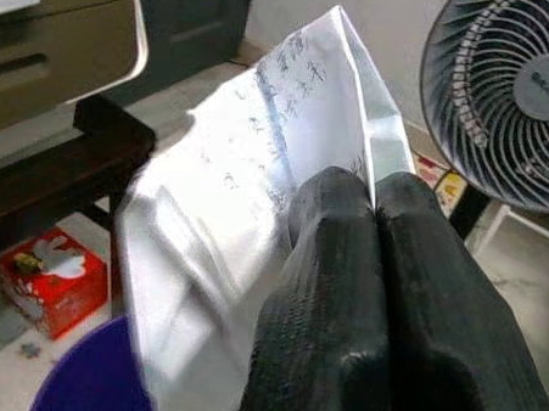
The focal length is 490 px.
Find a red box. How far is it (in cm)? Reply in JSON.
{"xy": [65, 287], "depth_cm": 81.7}
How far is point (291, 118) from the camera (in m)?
0.128
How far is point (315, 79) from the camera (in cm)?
12.1
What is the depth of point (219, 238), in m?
0.118
